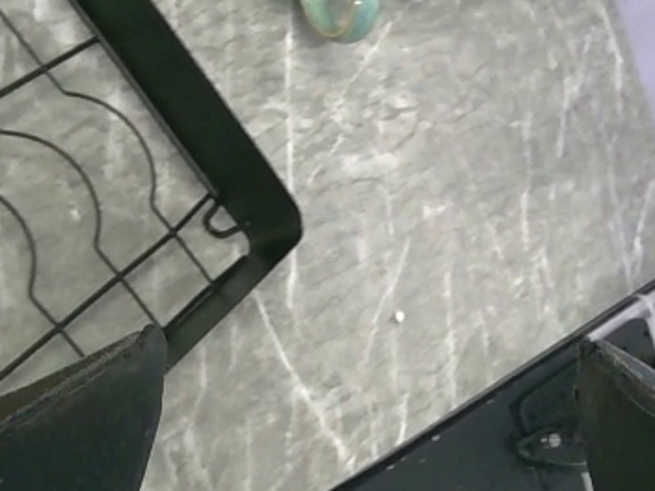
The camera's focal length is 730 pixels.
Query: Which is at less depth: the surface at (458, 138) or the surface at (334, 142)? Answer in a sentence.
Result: The surface at (334, 142) is closer.
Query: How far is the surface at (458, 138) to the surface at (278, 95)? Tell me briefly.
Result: roughly 15.7 centimeters
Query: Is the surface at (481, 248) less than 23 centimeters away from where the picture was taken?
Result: no
